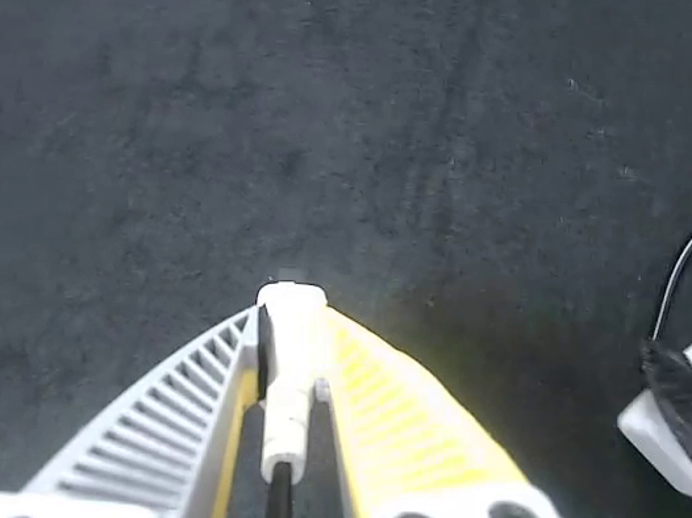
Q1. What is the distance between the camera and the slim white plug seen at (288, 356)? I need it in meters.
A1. It's about 0.130 meters away.

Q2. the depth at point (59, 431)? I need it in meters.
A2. Around 0.203 meters.

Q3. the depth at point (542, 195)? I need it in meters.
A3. The depth is 0.226 meters.

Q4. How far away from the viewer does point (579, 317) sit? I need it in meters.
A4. It's about 0.214 meters away.

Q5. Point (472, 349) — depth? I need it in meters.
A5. Somewhere near 0.211 meters.

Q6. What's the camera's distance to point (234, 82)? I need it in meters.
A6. Point (234, 82) sits about 0.243 meters away.

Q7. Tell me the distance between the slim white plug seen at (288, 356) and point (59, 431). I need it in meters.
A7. 0.119 meters or so.

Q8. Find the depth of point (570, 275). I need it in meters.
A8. It's 0.218 meters away.

